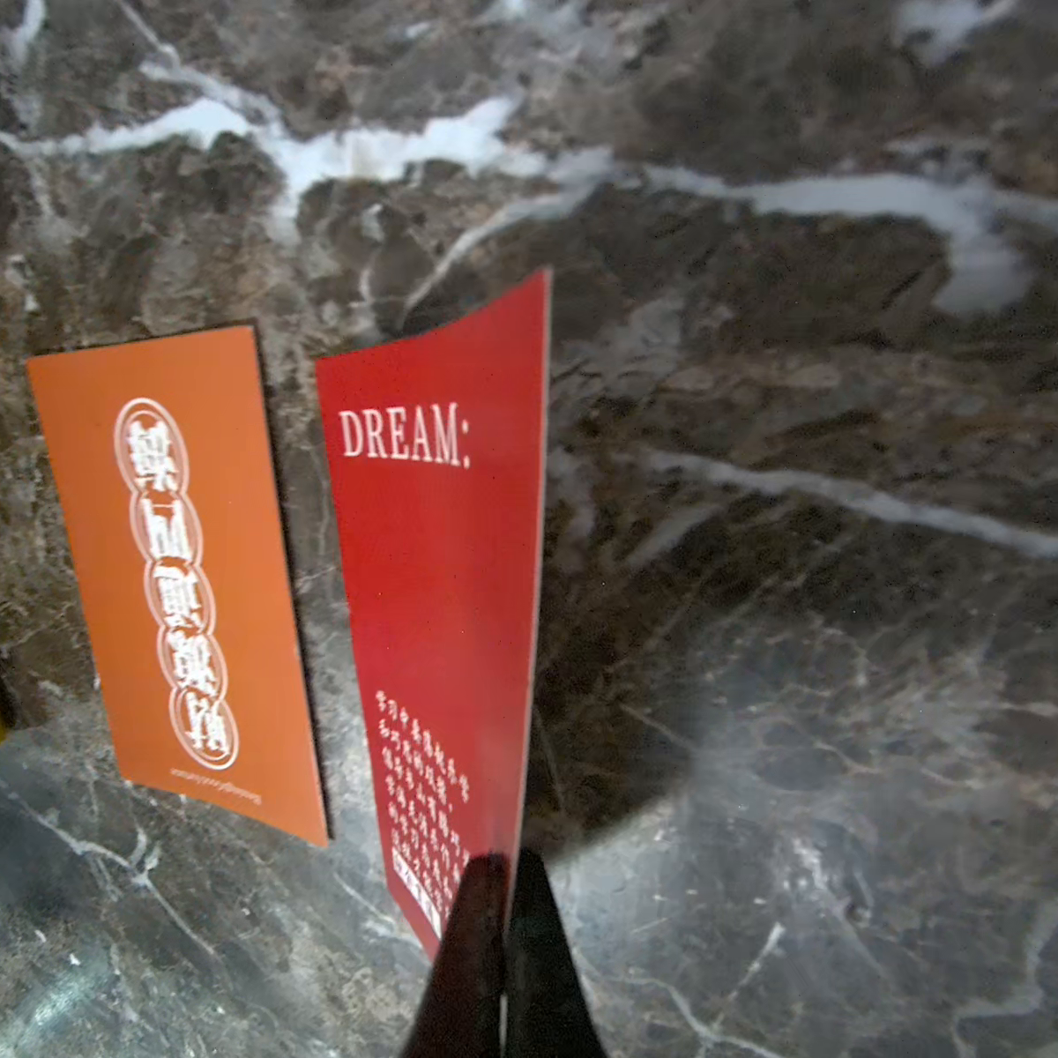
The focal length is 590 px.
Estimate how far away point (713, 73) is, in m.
0.096
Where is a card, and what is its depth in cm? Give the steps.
Pixel: (152, 413)
Opposite edges: (139, 342), (208, 801)
Span in pixels = √((208 - 139)² + (801 - 342)²) = 464 px
Actual span ≈ 14.1 cm
Distance = focal length × actual span / span in pixels = 590 × 14.1 / 464 = 17.9 cm
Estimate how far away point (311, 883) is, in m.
0.192
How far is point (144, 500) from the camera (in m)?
0.184
